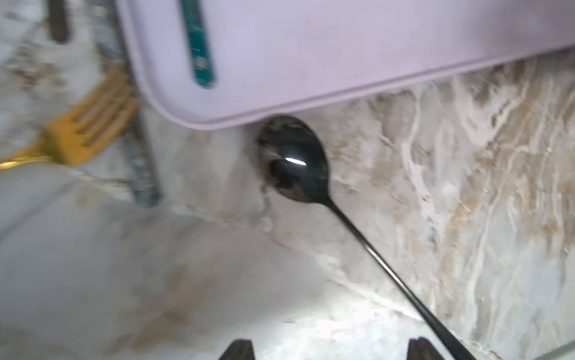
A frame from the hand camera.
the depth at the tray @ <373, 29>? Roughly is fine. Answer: roughly 8 inches
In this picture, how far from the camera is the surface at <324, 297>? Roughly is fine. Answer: roughly 7 inches
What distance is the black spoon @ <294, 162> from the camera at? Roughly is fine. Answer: roughly 7 inches
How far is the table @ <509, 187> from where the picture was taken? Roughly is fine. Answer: roughly 7 inches
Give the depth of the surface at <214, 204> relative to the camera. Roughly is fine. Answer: roughly 7 inches
